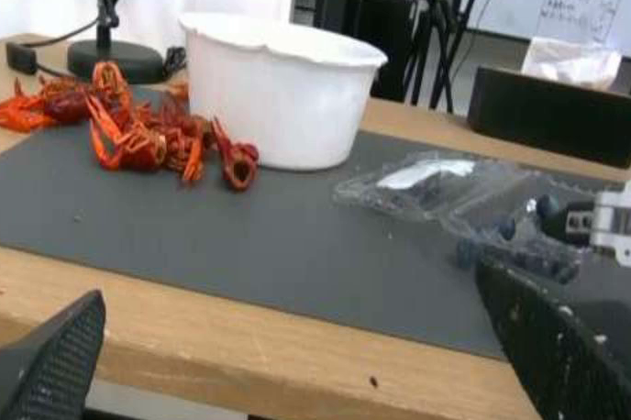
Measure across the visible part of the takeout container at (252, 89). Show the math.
True size ~ 17.9 cm
Edges: (189, 77), (362, 111)
Apparent size = sqrt((362 - 189)**2 + (111 - 77)**2) = 176 px
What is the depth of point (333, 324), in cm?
27.2
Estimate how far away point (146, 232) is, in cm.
32.6
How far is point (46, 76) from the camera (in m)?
0.63
